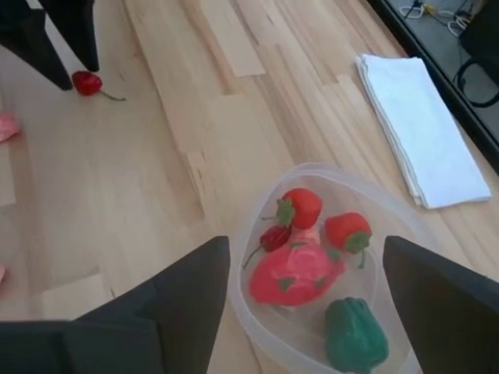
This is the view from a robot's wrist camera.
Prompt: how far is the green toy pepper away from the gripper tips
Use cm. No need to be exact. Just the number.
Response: 17

